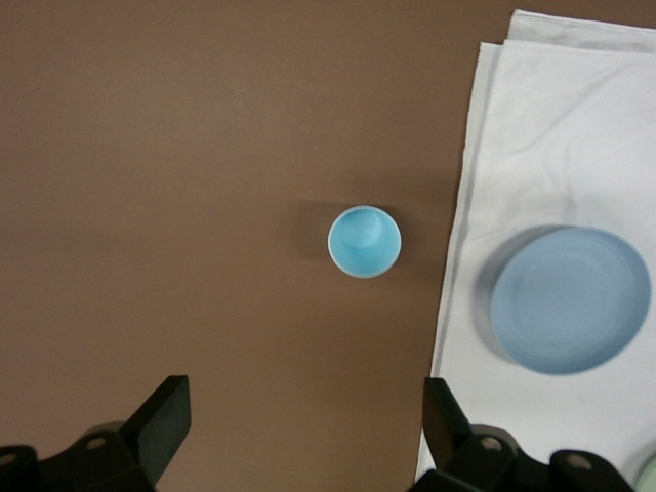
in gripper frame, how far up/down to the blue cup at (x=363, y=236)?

Up 51 millimetres.

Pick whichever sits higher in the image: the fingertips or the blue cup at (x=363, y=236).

The blue cup at (x=363, y=236).

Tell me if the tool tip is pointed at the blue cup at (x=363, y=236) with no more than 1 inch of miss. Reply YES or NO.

NO.

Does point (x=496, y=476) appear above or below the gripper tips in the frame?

Below.

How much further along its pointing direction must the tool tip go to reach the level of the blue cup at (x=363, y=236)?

324 millimetres.

